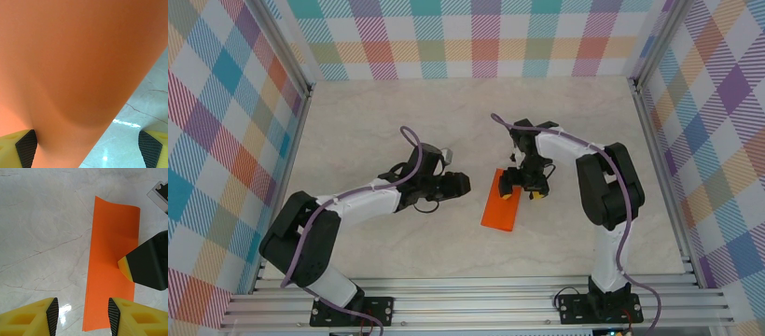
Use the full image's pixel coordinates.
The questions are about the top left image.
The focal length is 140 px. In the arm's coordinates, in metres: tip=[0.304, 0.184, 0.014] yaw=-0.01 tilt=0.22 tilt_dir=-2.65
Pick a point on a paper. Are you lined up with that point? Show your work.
Paper: pixel (70, 59)
Going straight down, the gripper lands at: (88, 134)
Error right in the picture ≈ -0.009 m
Error up in the picture ≈ 0.054 m
Picture right, in the arm's axes = (cos(yaw), sin(yaw)) = (cos(-0.01), sin(-0.01)) = (1.000, -0.010)
Picture up, in the arm's axes = (-sin(yaw), cos(yaw)) = (0.010, 1.000)
Move = error right × picture right + error up × picture up = -0.009 × (1.000, -0.010) + 0.054 × (0.010, 1.000) = (-0.008, 0.054) m
Target = tip + move = (0.304, 0.184) + (-0.008, 0.054) = (0.296, 0.238) m
Distance to move = √((-0.008)² + 0.054²) = 0.055 m
Lined up (within 0.02 m)? 0.055 ≥ 0.02, so no
